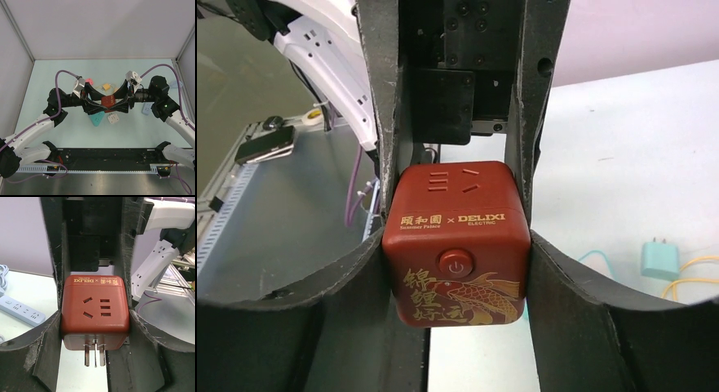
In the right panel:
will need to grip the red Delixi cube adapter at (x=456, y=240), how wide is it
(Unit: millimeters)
Approximately 54 millimeters.

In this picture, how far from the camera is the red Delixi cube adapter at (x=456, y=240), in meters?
Estimated at 0.115 meters.

